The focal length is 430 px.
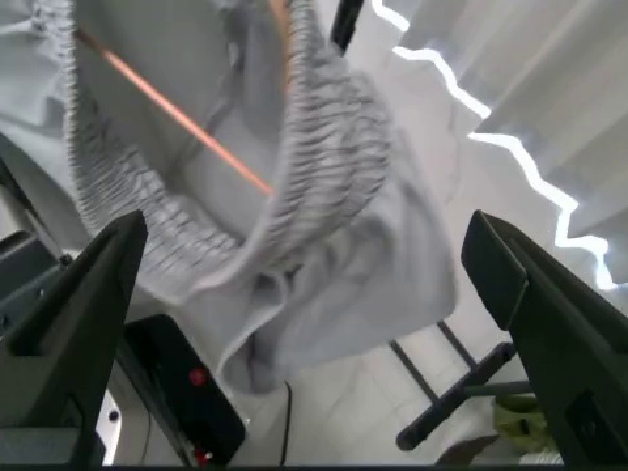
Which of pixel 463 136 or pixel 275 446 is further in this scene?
pixel 463 136

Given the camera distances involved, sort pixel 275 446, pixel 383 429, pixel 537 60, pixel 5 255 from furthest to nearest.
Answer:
pixel 537 60, pixel 383 429, pixel 275 446, pixel 5 255

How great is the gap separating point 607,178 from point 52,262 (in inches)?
53.84

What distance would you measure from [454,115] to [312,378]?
37.78 inches

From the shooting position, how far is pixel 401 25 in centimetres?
150.6

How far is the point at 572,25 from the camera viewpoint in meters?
1.108

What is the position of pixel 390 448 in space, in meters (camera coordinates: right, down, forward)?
(0.179, 0.500, 1.011)

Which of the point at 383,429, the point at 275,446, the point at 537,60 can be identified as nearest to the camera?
the point at 275,446

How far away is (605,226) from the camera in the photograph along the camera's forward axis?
1240 mm

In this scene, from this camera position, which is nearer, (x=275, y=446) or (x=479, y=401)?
(x=275, y=446)

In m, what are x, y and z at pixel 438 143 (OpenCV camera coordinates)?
(0.393, -0.293, 1.378)

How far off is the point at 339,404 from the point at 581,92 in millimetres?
1029

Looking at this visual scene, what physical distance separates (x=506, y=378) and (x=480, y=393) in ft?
0.505

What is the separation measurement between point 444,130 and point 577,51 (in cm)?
39.2

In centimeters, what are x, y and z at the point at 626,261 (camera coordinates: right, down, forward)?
(86.9, 7.1, 125.2)

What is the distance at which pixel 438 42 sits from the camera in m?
1.455

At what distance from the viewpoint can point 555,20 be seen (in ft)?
3.751

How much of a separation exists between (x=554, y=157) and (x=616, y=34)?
0.362 metres

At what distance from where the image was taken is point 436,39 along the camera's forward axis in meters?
1.450

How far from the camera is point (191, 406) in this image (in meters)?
0.730

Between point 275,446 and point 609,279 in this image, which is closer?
point 275,446

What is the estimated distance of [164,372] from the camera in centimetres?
74.4

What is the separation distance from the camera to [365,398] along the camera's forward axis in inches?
41.06
